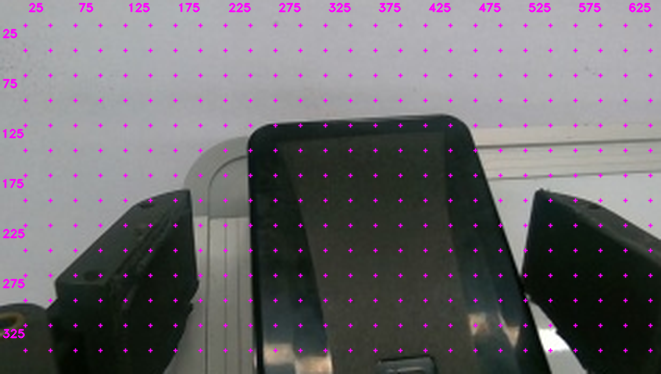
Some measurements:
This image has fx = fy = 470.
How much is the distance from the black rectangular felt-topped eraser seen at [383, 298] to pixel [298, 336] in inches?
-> 0.7 inches.
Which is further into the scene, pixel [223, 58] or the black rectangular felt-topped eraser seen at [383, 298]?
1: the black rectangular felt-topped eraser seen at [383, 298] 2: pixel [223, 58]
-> 2
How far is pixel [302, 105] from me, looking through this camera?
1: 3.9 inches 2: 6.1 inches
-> 2
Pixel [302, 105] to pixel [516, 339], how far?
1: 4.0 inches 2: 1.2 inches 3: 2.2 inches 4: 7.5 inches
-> 1
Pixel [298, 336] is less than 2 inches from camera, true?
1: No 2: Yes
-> 1
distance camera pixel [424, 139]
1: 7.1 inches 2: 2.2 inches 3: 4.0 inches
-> 3
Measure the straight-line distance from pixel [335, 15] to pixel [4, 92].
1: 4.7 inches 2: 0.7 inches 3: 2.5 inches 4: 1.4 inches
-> 1
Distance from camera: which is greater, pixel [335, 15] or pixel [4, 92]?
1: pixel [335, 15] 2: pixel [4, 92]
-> 1
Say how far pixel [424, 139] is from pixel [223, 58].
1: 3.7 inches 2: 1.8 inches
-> 1
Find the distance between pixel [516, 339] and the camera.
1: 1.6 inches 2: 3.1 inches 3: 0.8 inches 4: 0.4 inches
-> 2
